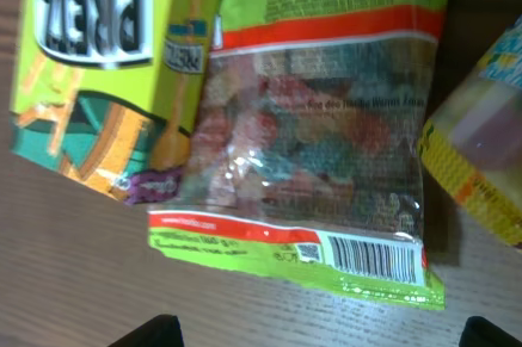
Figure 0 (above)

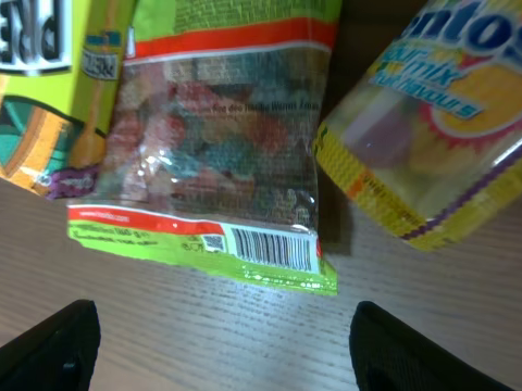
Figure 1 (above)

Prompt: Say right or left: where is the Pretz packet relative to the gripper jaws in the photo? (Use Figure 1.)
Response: Left

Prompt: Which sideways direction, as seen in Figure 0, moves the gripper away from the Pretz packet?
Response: Right

